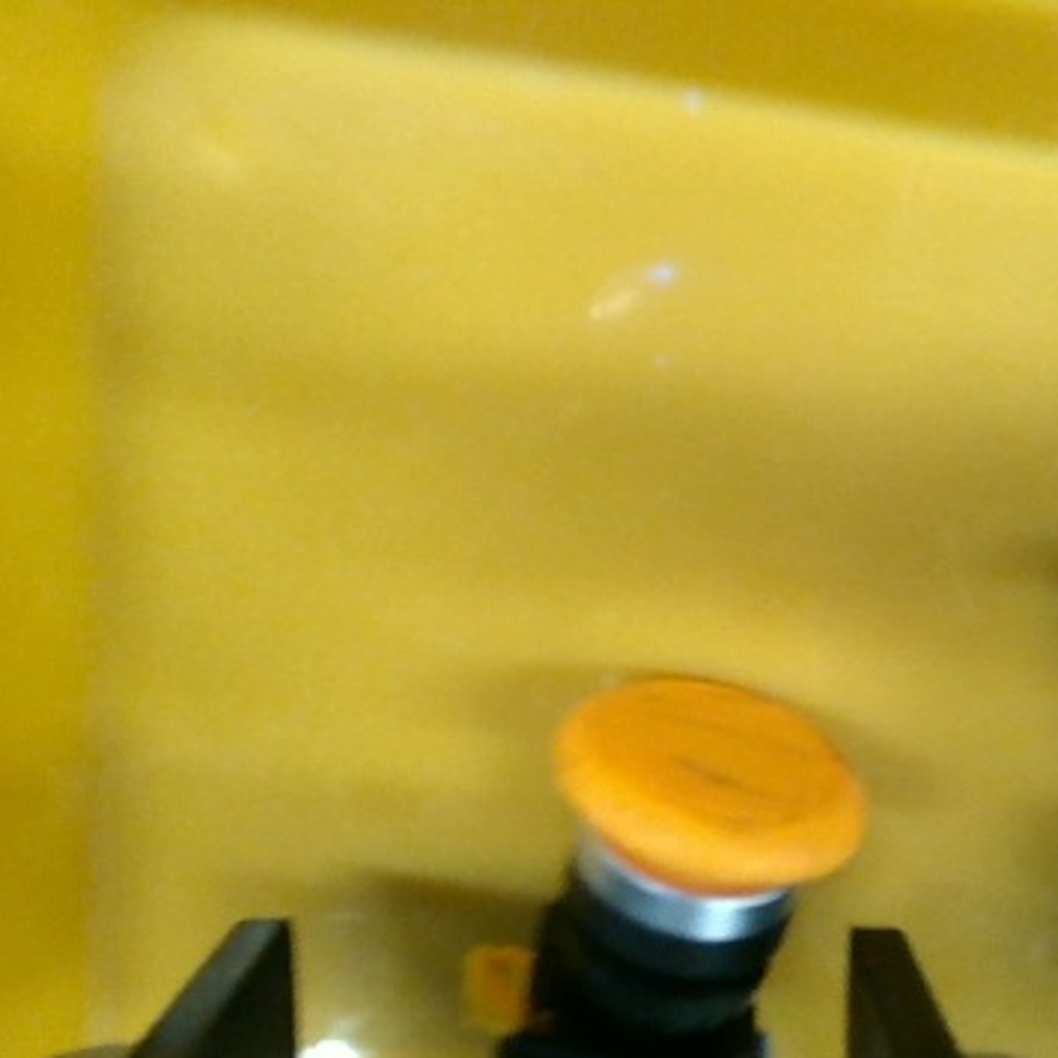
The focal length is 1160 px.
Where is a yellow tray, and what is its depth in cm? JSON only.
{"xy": [362, 293], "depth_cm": 14.6}
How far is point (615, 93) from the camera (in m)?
0.14
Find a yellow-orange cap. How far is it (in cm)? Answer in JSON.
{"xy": [704, 785], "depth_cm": 14.5}
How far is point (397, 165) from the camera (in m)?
0.14
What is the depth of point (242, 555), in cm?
15.7
